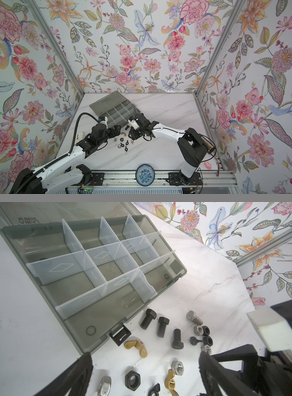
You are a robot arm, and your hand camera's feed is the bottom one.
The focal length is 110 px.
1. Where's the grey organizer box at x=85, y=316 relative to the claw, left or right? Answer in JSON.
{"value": "left"}
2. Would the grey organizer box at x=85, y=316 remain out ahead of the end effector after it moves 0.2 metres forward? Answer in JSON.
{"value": false}
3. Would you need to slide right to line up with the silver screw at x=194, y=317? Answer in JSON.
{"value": true}
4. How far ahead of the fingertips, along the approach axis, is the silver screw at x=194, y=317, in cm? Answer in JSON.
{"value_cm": 17.8}
